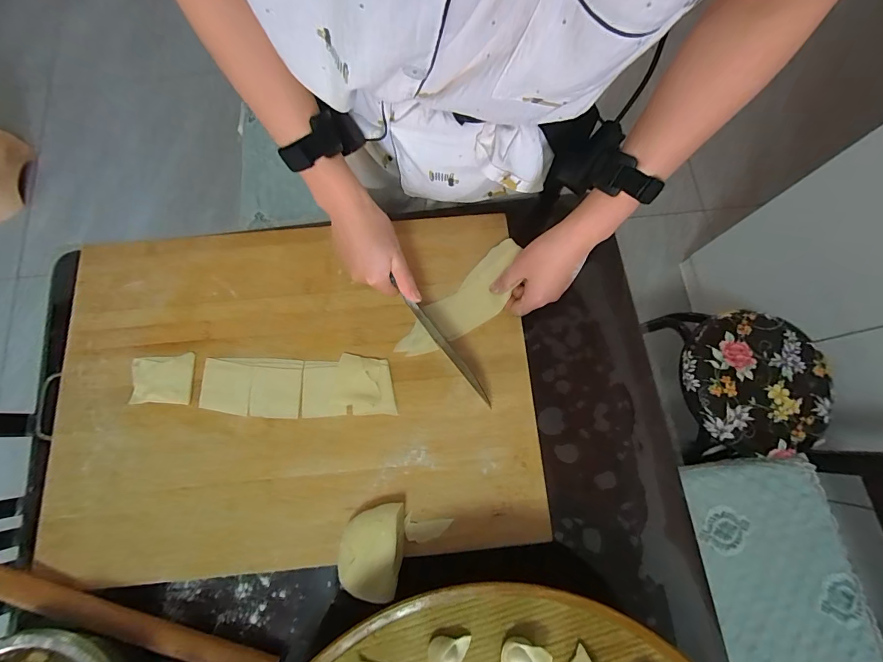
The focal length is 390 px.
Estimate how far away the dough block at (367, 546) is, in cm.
40.5
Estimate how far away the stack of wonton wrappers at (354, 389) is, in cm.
46.4
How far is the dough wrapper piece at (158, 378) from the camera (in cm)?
46.8
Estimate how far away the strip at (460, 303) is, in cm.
48.4
